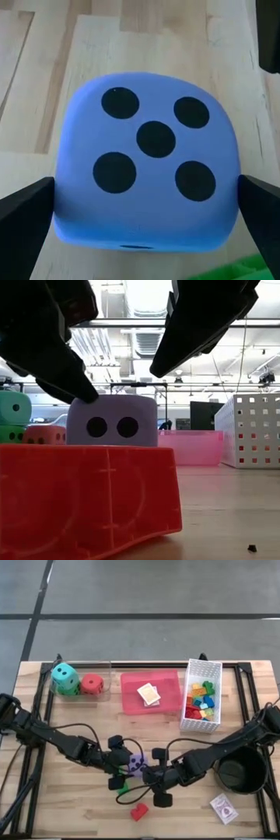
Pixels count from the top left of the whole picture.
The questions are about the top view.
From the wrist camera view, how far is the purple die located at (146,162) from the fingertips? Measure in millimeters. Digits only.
13
